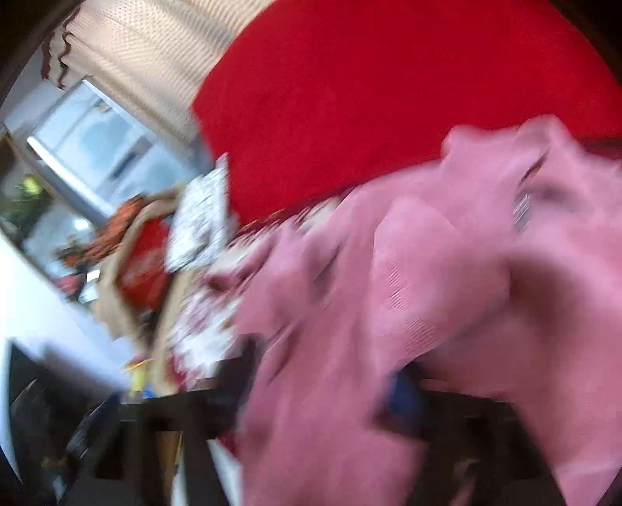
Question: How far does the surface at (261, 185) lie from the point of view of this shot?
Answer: Somewhere near 55.6 cm.

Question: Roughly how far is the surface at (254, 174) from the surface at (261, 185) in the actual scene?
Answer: Straight line: 4.1 cm.

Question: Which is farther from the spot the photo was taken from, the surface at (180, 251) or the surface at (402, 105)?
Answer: The surface at (180, 251) is further.

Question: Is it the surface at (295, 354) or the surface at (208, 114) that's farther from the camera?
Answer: The surface at (208, 114), by depth.

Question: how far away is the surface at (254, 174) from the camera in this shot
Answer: I'd say 56.2 cm.

